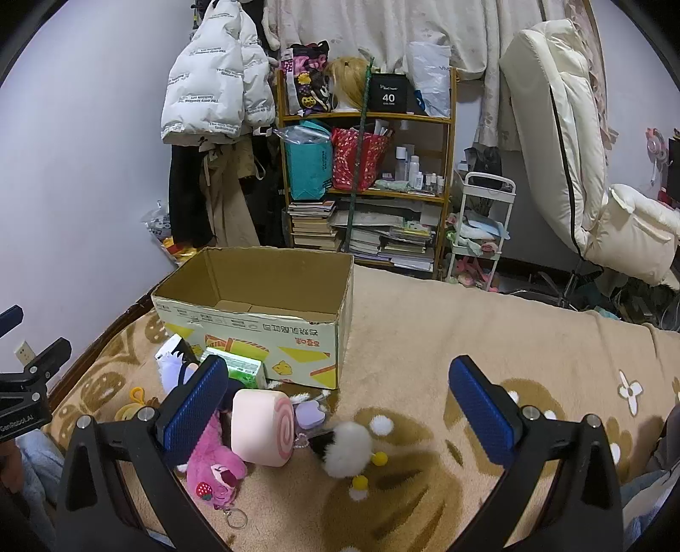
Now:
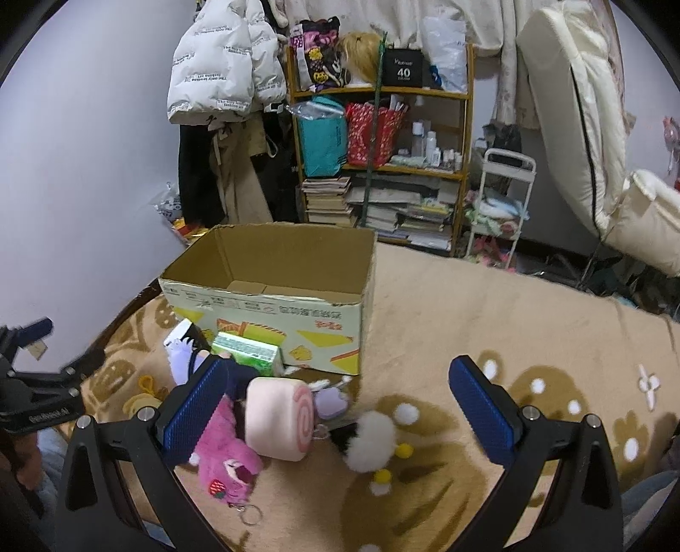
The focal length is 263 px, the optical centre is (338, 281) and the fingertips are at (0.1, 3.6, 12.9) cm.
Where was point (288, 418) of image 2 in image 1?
[272, 427]
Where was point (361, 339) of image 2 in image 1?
[338, 356]
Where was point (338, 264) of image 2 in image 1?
[318, 287]
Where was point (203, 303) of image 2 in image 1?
[193, 320]
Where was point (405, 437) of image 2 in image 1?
[381, 446]
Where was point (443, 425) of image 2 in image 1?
[417, 436]
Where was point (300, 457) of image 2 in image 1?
[282, 463]
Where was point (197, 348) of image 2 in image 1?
[187, 361]
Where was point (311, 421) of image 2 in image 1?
[292, 430]
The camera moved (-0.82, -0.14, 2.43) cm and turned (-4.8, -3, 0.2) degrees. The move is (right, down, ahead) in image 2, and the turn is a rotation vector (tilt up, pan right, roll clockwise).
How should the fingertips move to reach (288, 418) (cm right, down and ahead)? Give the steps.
Match in image 1: (272, 427)
Lens distortion: too large to triangulate
Depth ~ 20.1 cm
Right of the camera ~ -4.3 cm
Down from the camera ~ 11.8 cm
Offset = (right, down, depth) - fingertips = (-4.3, 11.8, 20.1) - (0.1, 3.6, 12.9) = (-4.4, 8.2, 7.2) cm
Between the fingers? no
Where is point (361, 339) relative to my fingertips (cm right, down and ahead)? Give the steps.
Match in image 1: (338, 356)
Lens distortion: small
Corrected for the turn = (338, 356) rotated by (4.8, 3, -0.2) degrees = (352, 333)
Parallax in x = 352 - 361 = -9 px, too small to triangulate
Depth ~ 24.8 cm
Right of the camera = (x - centre x) * depth / focal length = (361 - 338) * 24.8 / 263 = 2.2 cm
Down from the camera = (y - centre y) * depth / focal length = (339 - 281) * 24.8 / 263 = 5.5 cm
Offset = (right, down, depth) - fingertips = (2.2, 5.5, 24.8) - (0.1, 3.6, 12.9) = (2.1, 1.9, 11.9) cm
Between the fingers? no
